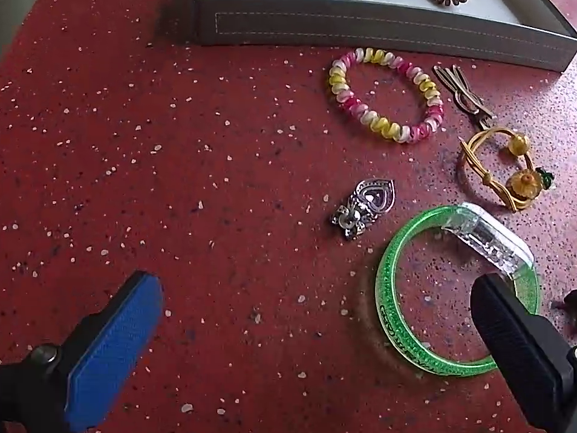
Input: In the camera image, is the grey tray at (372,30) up or down from the silver heart brooch?
Output: up
Input: Is the silver heart brooch too wide to fit between gripper fingers opened all the way to 3 cm?
Output: no
